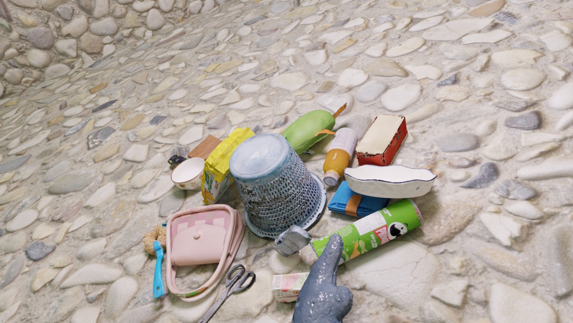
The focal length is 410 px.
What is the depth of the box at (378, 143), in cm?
109.3
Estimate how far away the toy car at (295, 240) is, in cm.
90.8
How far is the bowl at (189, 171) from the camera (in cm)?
126.2
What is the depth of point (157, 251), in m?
1.018
